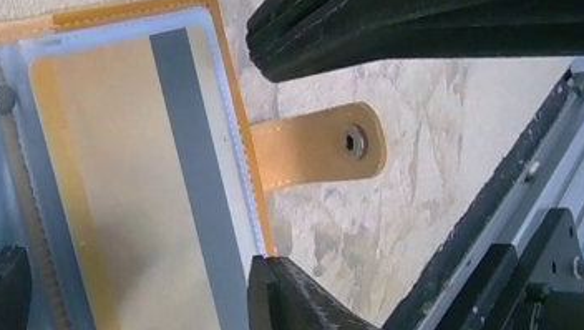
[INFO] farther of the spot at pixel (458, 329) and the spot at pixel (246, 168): The spot at pixel (458, 329)
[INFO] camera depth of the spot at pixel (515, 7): 0.15 meters
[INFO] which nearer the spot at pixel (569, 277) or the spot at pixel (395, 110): The spot at pixel (395, 110)
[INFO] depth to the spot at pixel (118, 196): 0.16 meters
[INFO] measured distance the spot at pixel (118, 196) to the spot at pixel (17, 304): 0.03 meters
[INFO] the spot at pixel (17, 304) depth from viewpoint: 0.14 meters
